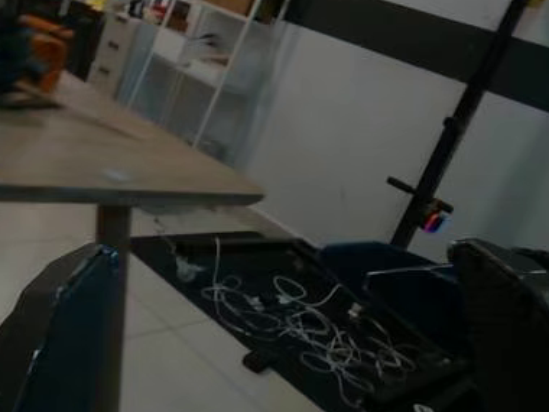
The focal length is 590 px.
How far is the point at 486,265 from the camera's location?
0.329ft

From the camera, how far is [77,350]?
0.087 meters

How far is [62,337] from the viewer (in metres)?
0.082

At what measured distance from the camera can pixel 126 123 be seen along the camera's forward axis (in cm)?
85.8

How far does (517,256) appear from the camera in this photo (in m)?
0.099

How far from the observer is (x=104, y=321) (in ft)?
0.338

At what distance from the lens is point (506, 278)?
0.306 ft

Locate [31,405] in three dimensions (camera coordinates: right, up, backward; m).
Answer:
(-0.029, -0.024, -0.070)

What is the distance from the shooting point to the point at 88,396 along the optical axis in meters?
0.091

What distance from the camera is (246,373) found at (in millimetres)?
1675

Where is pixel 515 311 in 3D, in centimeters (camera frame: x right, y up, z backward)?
(3.6, -1.6, -9.0)

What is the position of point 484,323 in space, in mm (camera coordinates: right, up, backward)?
(35, -19, -100)
